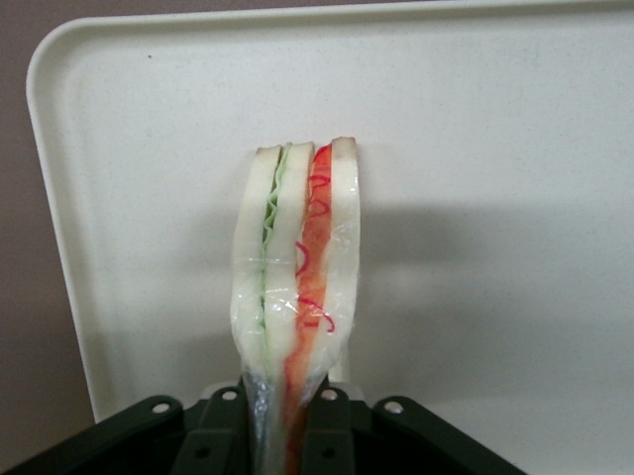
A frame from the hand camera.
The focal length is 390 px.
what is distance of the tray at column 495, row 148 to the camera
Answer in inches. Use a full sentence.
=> The tray at column 495, row 148 sits 7.3 in from the camera.
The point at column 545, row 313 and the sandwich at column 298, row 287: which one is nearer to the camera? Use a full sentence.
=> Looking at the point at column 545, row 313 and the sandwich at column 298, row 287, the camera sits closer to the sandwich at column 298, row 287.
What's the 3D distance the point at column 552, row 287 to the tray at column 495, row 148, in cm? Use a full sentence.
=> The Euclidean distance from the point at column 552, row 287 to the tray at column 495, row 148 measures 8.1 cm.
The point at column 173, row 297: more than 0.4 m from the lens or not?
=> no
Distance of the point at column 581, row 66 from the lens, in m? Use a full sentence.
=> The point at column 581, row 66 has a depth from the camera of 0.176 m.
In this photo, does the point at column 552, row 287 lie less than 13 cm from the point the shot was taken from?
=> no
